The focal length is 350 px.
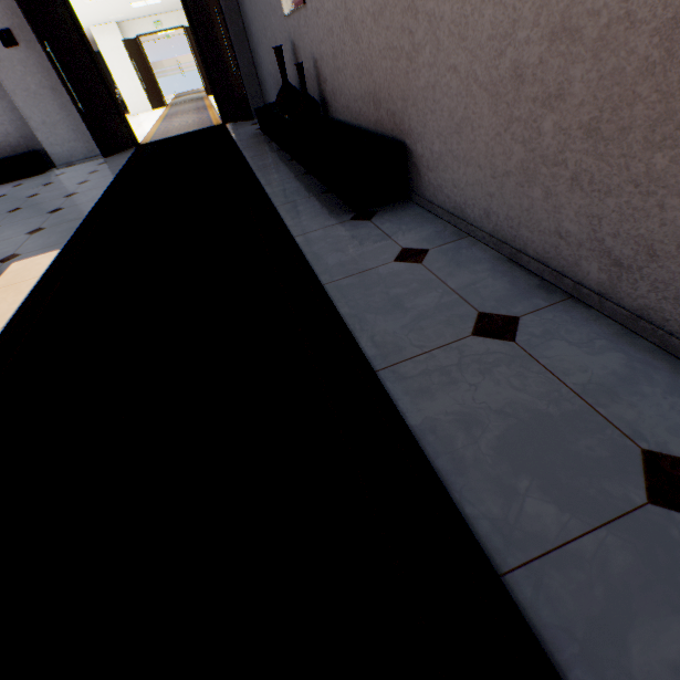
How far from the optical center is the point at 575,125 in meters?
1.26

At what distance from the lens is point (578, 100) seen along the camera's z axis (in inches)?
48.1

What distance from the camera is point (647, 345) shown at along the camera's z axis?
1.25m

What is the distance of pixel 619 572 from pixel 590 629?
0.15 metres

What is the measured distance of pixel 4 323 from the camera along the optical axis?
2.32 metres

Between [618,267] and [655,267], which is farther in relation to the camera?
[618,267]

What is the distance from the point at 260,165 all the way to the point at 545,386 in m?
4.28

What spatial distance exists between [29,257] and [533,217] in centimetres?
408

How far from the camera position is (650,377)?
115 centimetres

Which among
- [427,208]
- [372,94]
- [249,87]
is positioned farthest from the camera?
[249,87]

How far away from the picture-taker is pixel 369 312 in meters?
1.69

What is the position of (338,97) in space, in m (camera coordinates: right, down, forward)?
(0.00, -2.32, 3.39)

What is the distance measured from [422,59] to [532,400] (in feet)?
6.40

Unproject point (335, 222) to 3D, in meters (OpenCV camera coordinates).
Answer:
(-0.03, -0.86, 2.60)

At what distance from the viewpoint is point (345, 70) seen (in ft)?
9.92

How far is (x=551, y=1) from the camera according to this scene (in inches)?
47.2

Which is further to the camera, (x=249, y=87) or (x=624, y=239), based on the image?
(x=249, y=87)

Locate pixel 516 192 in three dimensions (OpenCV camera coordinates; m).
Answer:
(0.83, -0.69, 1.64)

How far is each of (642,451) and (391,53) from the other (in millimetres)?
2538

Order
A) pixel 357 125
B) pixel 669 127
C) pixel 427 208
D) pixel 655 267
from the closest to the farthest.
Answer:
1. pixel 669 127
2. pixel 655 267
3. pixel 427 208
4. pixel 357 125

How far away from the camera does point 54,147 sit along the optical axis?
7.00 metres

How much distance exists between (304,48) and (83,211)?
3131mm
